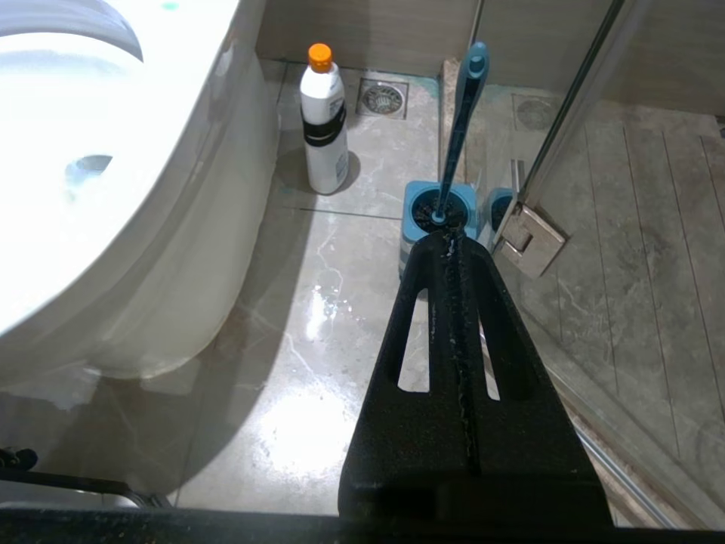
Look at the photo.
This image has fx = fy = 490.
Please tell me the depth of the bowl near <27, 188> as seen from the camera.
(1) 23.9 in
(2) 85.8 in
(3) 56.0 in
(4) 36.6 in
(1) 23.9 in
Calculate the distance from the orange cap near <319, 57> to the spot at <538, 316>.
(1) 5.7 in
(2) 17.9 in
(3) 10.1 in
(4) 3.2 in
(2) 17.9 in
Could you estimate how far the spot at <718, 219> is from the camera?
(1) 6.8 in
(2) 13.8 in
(2) 13.8 in
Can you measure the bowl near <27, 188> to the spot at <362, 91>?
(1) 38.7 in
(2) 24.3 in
(2) 24.3 in
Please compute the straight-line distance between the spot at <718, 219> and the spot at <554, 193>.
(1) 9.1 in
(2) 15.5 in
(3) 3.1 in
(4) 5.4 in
(4) 5.4 in
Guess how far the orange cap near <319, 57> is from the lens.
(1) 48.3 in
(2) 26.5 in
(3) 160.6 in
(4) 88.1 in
(2) 26.5 in
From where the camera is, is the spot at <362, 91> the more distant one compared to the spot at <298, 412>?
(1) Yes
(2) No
(1) Yes
